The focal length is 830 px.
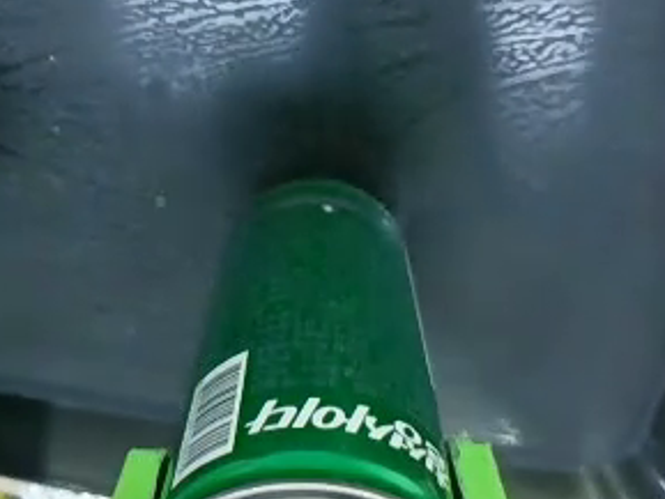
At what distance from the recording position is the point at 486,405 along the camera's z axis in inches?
12.07

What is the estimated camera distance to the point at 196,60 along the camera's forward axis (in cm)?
24.9

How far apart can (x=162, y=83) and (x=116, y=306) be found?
8.4 centimetres

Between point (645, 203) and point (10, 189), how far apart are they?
0.706ft

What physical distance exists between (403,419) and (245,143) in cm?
15.1

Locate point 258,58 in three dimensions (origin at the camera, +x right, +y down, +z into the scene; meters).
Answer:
(-0.022, -0.058, 0.249)

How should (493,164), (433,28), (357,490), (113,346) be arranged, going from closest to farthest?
1. (357,490)
2. (433,28)
3. (493,164)
4. (113,346)

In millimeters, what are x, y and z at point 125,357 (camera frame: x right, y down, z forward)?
(-76, 40, 299)

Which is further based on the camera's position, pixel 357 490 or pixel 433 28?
pixel 433 28

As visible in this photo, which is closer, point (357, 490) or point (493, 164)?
point (357, 490)

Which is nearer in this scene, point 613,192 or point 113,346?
point 613,192

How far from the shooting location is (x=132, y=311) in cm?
29.0

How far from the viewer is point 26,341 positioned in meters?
0.296

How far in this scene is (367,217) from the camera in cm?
22.1

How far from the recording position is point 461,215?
0.271 m

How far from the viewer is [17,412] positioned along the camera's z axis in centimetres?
30.1

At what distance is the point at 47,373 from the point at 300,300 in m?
0.179

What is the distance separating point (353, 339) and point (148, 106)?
140 millimetres

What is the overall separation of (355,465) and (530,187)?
0.572 ft

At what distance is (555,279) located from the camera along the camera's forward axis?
0.282 m

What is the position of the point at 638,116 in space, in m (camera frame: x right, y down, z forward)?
(0.099, -0.043, 0.254)

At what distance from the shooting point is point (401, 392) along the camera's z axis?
0.444ft

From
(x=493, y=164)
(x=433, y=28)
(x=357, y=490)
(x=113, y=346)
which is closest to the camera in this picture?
(x=357, y=490)
